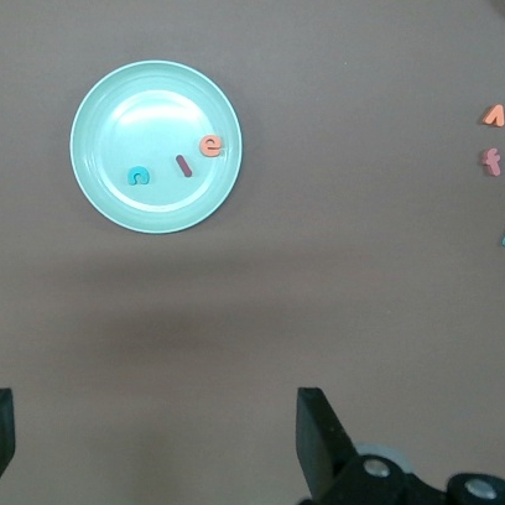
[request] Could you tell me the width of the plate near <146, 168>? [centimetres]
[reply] The true width of the plate near <146, 168> is 19.5 cm.
